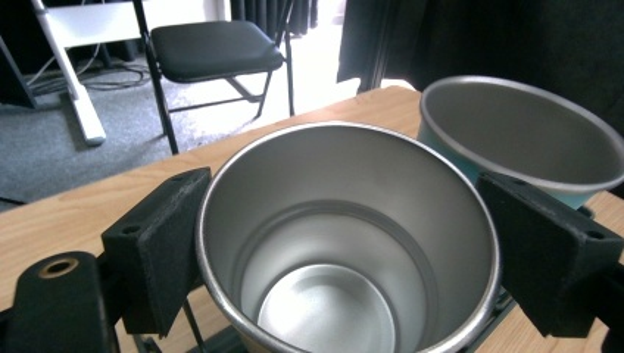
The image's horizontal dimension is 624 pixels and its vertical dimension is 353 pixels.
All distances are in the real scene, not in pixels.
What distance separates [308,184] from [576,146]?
0.438 feet

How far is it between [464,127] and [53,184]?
135.8cm

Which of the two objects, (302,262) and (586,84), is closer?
(302,262)

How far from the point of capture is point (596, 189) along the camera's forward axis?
112 millimetres

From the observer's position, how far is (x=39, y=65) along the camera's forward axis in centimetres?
146.7

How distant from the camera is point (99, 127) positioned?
1.289 meters

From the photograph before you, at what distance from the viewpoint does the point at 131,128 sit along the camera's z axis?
1372 mm

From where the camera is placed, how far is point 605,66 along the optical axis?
0.884m

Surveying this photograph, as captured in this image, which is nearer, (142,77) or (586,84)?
(586,84)

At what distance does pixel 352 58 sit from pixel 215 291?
1499 mm

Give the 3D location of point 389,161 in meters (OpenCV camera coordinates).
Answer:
(0.024, -0.005, 0.098)

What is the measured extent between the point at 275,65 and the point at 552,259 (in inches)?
40.12

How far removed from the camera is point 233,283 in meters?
0.092

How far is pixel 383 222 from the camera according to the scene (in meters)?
0.115

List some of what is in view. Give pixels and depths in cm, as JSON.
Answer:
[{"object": "cup", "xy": [345, 243], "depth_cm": 12.7}]

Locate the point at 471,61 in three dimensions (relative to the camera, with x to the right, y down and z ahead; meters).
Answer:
(0.613, -0.446, 1.221)

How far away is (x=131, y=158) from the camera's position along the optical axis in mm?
1234

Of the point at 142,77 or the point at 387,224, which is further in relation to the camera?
the point at 142,77
